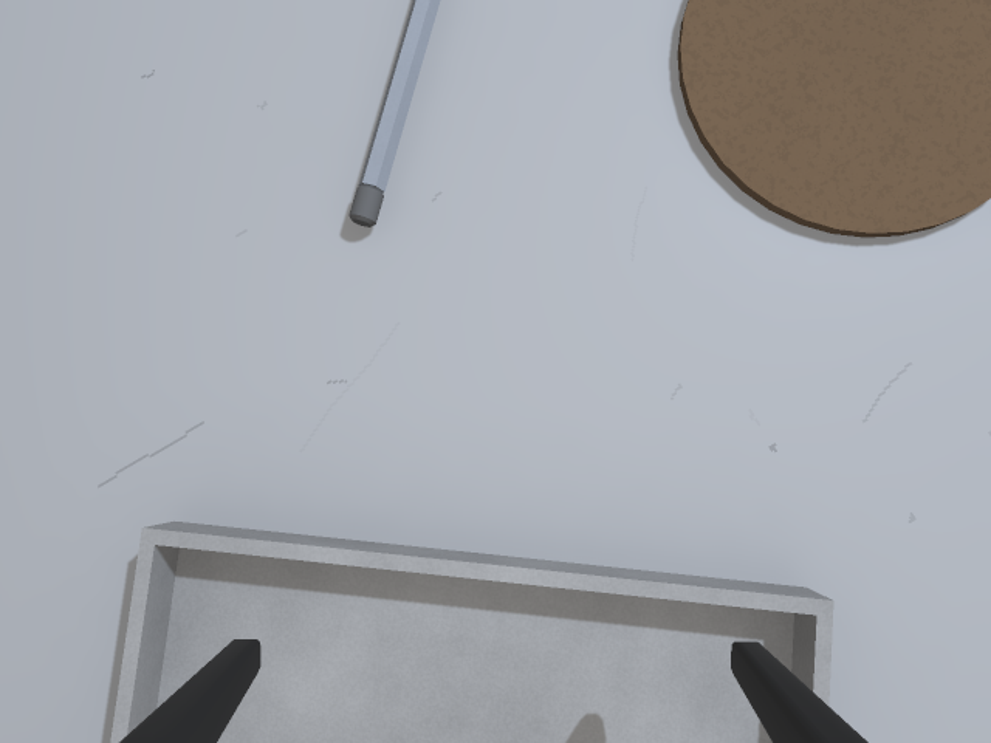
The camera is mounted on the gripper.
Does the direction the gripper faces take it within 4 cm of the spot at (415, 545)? Yes.
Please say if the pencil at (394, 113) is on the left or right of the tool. left
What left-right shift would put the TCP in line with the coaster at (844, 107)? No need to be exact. Best guess: 10 cm right.
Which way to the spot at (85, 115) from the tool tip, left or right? Left!
